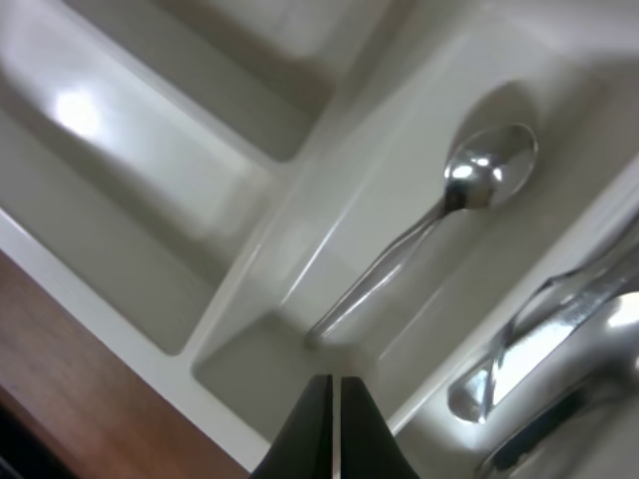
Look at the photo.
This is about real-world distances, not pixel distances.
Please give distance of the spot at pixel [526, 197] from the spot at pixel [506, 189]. ~0.012 m
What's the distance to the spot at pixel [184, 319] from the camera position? ~0.208 m
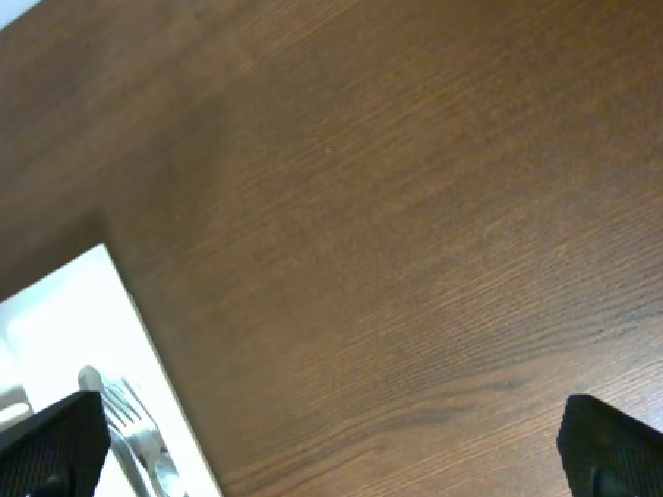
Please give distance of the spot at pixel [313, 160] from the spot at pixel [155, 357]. ~0.165 m
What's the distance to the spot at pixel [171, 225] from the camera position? ~0.346 m
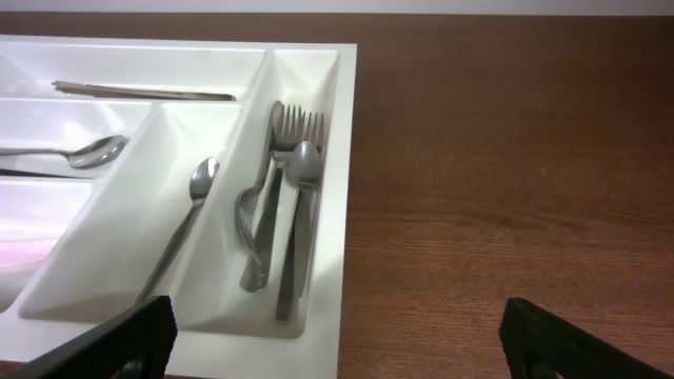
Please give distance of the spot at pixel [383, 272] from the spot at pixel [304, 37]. ~0.387 m
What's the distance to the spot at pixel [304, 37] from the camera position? ~0.500 m
